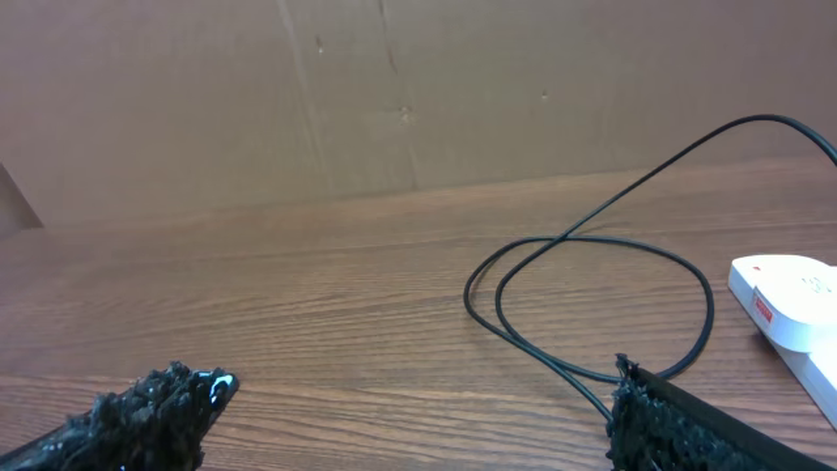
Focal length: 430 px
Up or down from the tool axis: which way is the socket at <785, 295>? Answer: Down
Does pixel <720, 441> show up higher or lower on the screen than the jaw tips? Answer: Lower
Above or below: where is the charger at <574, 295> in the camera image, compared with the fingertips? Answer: Above
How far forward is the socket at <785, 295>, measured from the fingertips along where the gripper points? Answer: About 15.2cm
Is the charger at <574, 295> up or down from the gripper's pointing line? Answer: Down
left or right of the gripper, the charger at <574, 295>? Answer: Right
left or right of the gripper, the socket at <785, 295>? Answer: Right
